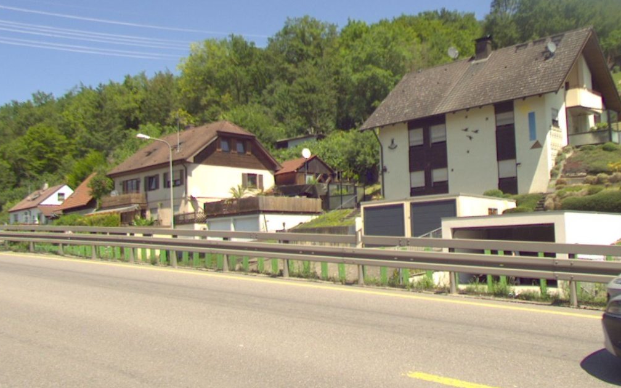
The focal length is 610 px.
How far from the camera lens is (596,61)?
1551 inches

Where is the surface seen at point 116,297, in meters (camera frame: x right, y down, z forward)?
(-3.21, 1.67, 10.28)

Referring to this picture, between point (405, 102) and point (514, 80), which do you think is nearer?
point (514, 80)

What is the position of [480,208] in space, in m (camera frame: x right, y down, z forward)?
(8.44, 0.69, 30.22)

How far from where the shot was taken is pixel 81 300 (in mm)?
10172

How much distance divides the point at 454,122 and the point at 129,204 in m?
27.8

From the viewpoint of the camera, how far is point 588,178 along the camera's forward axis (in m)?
32.4

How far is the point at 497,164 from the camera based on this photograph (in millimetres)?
36572

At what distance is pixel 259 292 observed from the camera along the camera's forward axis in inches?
414

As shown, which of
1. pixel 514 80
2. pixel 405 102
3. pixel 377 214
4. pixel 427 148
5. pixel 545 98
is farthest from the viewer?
pixel 405 102

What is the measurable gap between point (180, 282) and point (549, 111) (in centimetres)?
2872

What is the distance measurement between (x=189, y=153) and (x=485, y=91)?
23.7 m

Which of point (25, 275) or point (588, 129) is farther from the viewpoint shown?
point (588, 129)

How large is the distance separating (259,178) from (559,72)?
26.8 metres

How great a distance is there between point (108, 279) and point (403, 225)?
66.0 feet

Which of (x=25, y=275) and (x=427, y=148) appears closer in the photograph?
(x=25, y=275)

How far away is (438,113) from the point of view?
38.7 meters

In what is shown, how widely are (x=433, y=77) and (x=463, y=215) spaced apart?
60.6ft

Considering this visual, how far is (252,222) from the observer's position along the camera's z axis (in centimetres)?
4096

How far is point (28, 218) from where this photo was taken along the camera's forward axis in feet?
262

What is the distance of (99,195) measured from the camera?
60.2 meters

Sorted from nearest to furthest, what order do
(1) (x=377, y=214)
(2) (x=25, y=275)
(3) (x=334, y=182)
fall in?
1. (2) (x=25, y=275)
2. (1) (x=377, y=214)
3. (3) (x=334, y=182)

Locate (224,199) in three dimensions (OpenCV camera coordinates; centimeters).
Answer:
(-701, 47, 5065)
